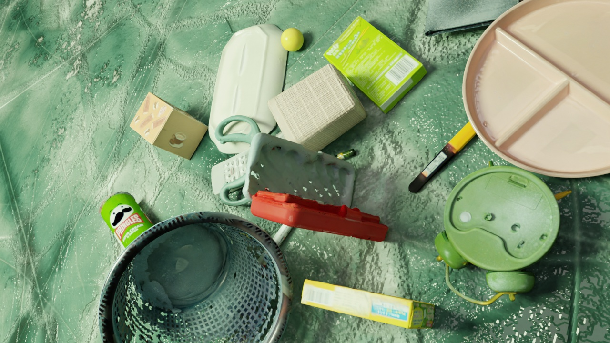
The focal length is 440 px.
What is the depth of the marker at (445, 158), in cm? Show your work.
Edges: (472, 127), (409, 190)
True size parallel to the image plane ≈ 11.7 cm
Size in pixels = √((472 − 409)² + (190 − 127)²) = 89 px
Distance from the camera = focal length × true size ÷ size in pixels = 440 × 11.7 ÷ 89 = 57.8 cm
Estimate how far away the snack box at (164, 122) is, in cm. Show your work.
Edges: (137, 111), (198, 145)
True size parallel to the image plane ≈ 13.4 cm
Size in pixels = √((198 − 137)² + (145 − 111)²) = 70 px
Distance from the camera = focal length × true size ÷ size in pixels = 440 × 13.4 ÷ 70 = 84.2 cm
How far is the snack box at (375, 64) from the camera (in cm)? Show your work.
Edges: (343, 31), (408, 91)
True size parallel to the image plane ≈ 13.5 cm
Size in pixels = √((408 − 343)² + (91 − 31)²) = 88 px
Distance from the camera = focal length × true size ÷ size in pixels = 440 × 13.5 ÷ 88 = 67.5 cm
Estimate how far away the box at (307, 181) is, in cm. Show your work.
Edges: (245, 183), (388, 227)
True size parallel to the image plane ≈ 18.4 cm
Size in pixels = √((388 − 245)² + (227 − 183)²) = 150 px
Distance from the camera = focal length × true size ÷ size in pixels = 440 × 18.4 ÷ 150 = 54.0 cm
